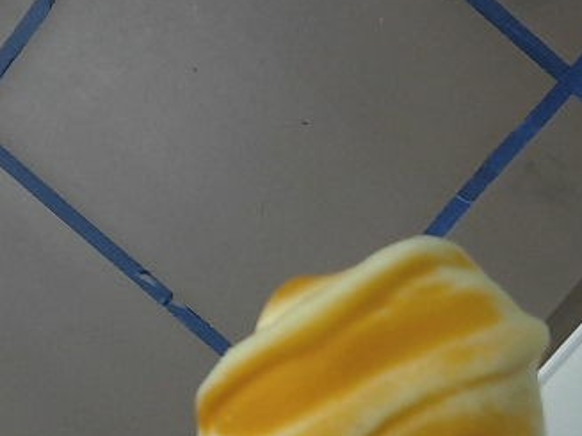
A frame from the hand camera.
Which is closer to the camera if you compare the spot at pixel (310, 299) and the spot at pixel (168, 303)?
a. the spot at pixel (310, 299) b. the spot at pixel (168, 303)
a

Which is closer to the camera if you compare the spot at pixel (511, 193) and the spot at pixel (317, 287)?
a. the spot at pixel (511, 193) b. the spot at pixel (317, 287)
b

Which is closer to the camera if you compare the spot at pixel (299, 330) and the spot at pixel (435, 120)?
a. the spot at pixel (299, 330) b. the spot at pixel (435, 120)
a

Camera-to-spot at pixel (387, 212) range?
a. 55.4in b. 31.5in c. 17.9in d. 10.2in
c

